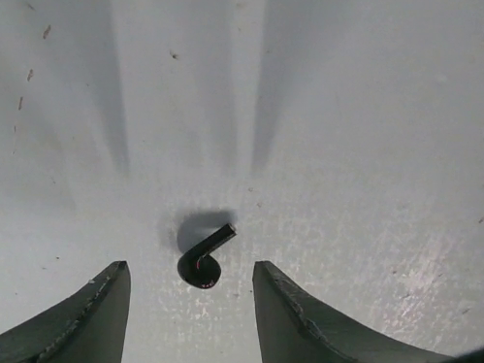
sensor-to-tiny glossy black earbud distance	18 centimeters
